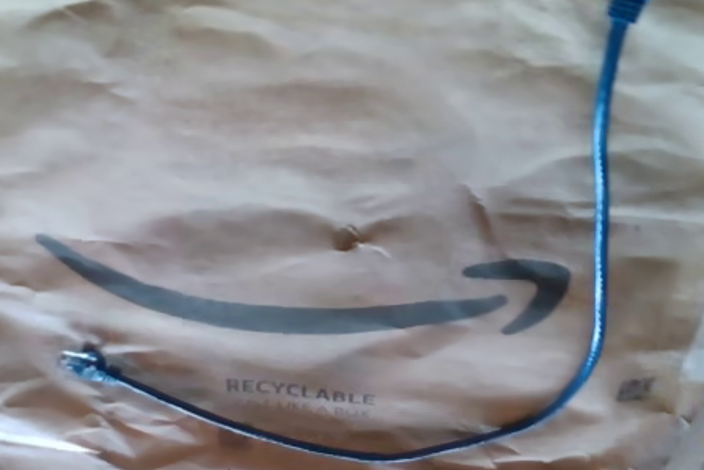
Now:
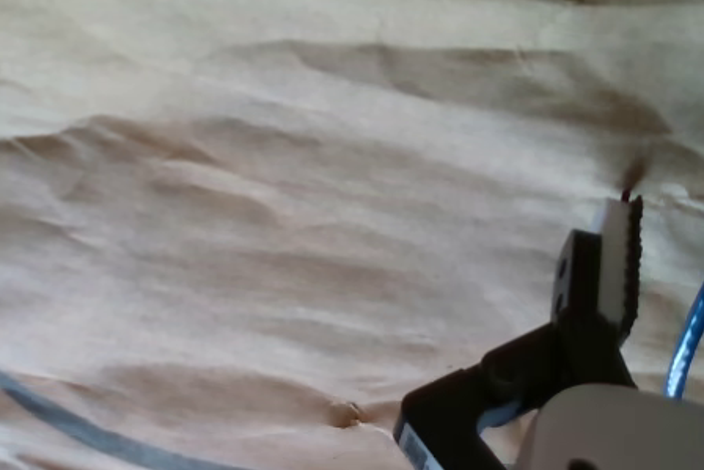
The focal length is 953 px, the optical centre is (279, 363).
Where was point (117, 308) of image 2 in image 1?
[151, 159]
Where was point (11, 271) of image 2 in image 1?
[63, 135]
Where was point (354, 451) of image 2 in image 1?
[357, 274]
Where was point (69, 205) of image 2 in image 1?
[110, 62]
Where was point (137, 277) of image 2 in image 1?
[167, 125]
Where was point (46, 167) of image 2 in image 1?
[90, 30]
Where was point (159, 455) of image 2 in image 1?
[193, 303]
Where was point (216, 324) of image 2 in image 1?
[233, 162]
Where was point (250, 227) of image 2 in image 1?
[256, 62]
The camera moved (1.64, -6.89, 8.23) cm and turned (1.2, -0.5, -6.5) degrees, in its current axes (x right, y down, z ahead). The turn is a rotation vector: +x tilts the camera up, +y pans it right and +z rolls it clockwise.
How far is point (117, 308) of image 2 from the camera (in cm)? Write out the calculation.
In image 1: (151, 159)
Lens distortion: small
Corrected for the turn = (151, 159) rotated by (-1.2, 0.5, 6.5) degrees = (183, 167)
Shift in y = 167 - 308 = -141 px
Pixels from centre = 167 - 363 = -196 px
Depth = (focal length × move down - pixels from centre × move ahead) / shift = (953 × (-6.89) - (-196) × 8.23) / (-141) = (-6566.17 - (-1613.08)) / (-141) = -4953.09 / (-141) = 35.1 cm
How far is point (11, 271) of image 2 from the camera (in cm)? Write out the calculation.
In image 1: (63, 135)
Lens distortion: small
Corrected for the turn = (63, 135) rotated by (-1.2, 0.5, 6.5) degrees = (99, 134)
Shift in y = 134 - 271 = -137 px
Pixels from centre = 134 - 363 = -229 px
Depth = (focal length × move down - pixels from centre × move ahead) / shift = (953 × (-6.89) - (-229) × 8.23) / (-137) = (-6566.17 - (-1884.67)) / (-137) = -4681.5 / (-137) = 34.2 cm
